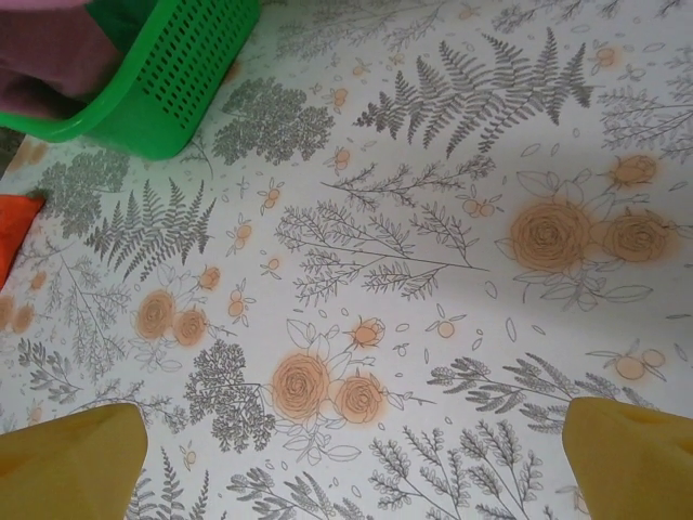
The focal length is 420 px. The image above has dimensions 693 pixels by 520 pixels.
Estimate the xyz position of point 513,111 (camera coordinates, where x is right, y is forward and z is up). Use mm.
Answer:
(106, 270, 96)

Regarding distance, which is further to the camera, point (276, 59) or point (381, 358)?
point (276, 59)

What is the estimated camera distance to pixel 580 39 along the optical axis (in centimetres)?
26.8

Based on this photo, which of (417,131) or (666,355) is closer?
(666,355)

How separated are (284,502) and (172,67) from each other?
0.329 meters

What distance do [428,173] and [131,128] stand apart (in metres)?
0.240

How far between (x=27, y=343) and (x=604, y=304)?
1.535 feet

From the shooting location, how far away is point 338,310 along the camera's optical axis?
0.892 feet

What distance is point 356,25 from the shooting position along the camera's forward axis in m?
0.357

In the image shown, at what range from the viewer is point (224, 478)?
0.264 metres

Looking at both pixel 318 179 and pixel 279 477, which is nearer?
pixel 279 477

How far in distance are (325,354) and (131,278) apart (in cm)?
20.2

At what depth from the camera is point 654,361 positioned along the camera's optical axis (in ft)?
0.643

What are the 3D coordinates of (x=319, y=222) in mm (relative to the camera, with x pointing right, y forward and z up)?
(-21, 302, 26)

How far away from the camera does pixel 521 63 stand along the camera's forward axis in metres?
0.280

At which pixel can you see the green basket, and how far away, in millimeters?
(162, 87), 338 millimeters

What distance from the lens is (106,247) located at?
15.37 inches

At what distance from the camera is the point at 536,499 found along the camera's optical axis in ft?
0.644
